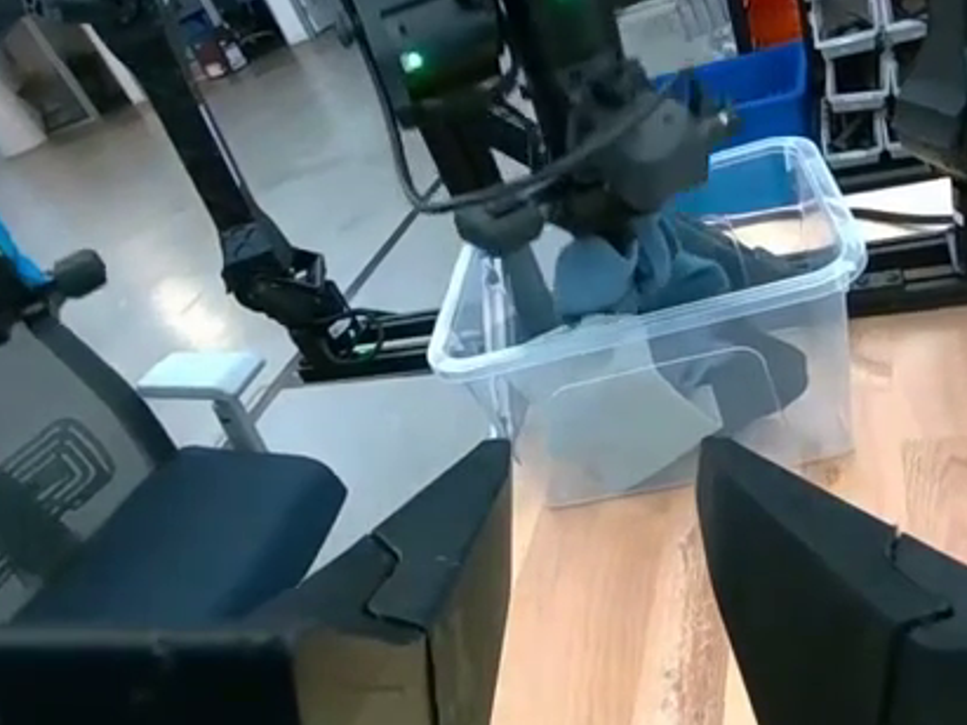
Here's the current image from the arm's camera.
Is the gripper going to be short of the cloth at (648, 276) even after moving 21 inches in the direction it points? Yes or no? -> No
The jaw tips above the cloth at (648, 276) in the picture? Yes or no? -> No
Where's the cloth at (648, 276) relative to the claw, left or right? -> Right
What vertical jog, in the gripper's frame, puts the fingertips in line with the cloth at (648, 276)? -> Down by 2.5 inches
